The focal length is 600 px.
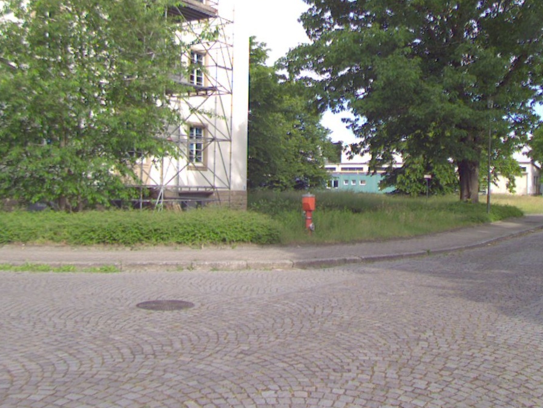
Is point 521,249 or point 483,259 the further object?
point 521,249

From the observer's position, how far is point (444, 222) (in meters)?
20.5

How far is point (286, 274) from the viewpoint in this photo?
1113 centimetres

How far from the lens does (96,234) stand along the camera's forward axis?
13421 mm

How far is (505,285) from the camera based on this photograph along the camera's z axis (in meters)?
9.17

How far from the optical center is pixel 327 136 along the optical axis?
66.2 m

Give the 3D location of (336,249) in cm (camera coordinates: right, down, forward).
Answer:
(156, 103, 1421)

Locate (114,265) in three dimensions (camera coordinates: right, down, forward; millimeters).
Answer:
(-3018, 1128, 11665)

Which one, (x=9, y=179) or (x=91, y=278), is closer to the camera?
(x=91, y=278)

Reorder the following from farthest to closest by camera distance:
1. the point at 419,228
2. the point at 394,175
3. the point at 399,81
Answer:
1. the point at 394,175
2. the point at 399,81
3. the point at 419,228

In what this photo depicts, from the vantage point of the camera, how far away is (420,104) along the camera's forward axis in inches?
962

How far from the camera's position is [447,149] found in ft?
93.6

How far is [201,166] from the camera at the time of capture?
29558 millimetres

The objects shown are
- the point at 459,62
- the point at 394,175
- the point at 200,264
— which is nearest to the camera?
the point at 200,264

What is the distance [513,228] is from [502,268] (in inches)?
500

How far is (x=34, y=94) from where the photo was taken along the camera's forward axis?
14771 millimetres

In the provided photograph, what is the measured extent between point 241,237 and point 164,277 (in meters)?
4.19

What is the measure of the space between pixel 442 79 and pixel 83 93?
49.1 feet

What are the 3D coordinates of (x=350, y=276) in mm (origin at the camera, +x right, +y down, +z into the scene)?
(1420, 1231, 10749)

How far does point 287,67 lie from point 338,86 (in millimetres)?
3799

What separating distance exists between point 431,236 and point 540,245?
3103mm

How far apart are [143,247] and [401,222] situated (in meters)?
9.18
